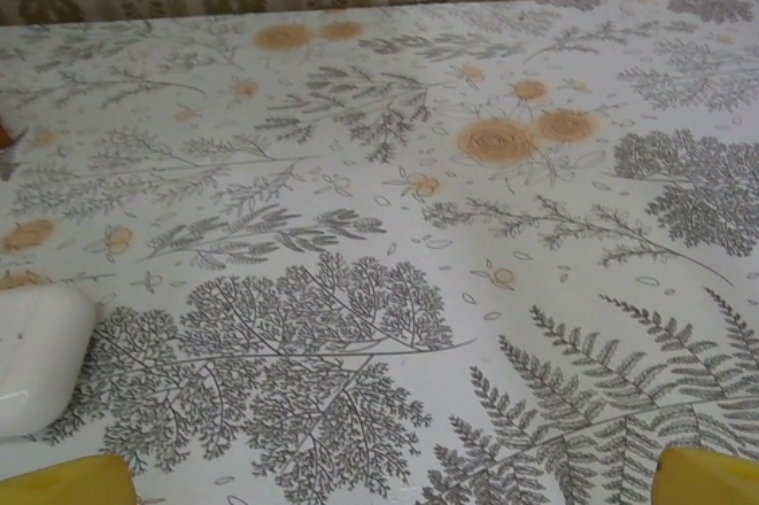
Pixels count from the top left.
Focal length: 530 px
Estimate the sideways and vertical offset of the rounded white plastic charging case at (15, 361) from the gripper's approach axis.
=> Left by 5.0 inches, down by 1.1 inches.
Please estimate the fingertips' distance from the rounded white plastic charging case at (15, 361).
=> Approximately 6.0 inches.
